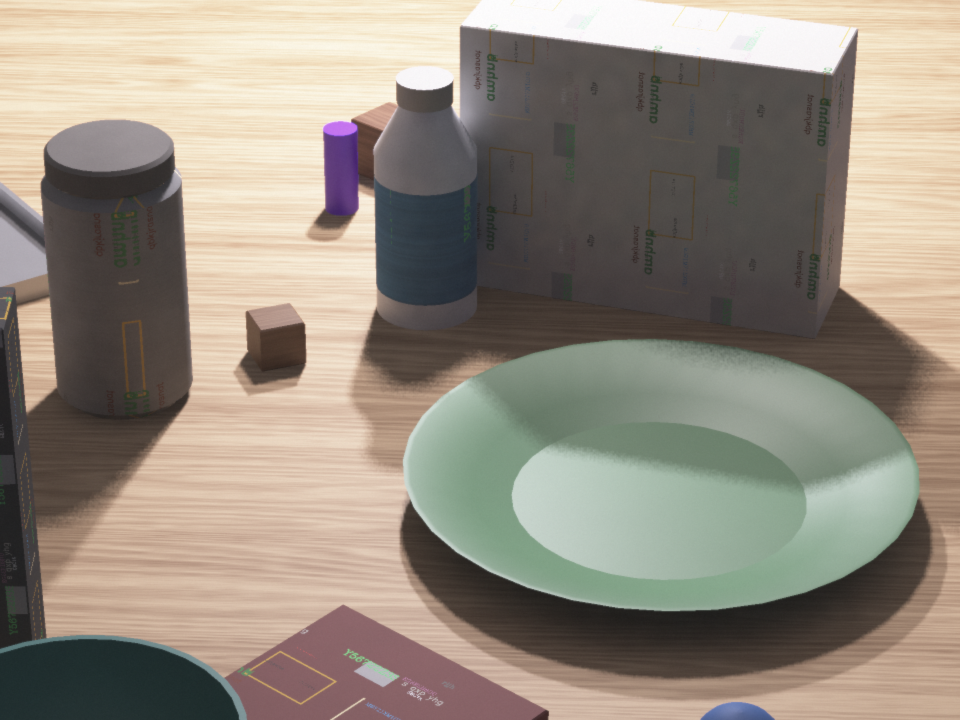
**Question:** What's farther from the viewpoint: the cylinder seen at (341, 168) or the jar seen at (116, 268)?
**Answer:** the cylinder

**Question:** Looking at this photo, what's the depth of the bottle seen at (425, 207)? Roughly is fine.
**Answer:** 1.5m

**Question:** What's the range from the camera to the surface at (558, 538)? Roughly is fine.
**Answer:** 1.3m

**Question:** Is the box seen at (660, 157) nearer the camera than the surface at (227, 63) is? Yes or no?
**Answer:** yes

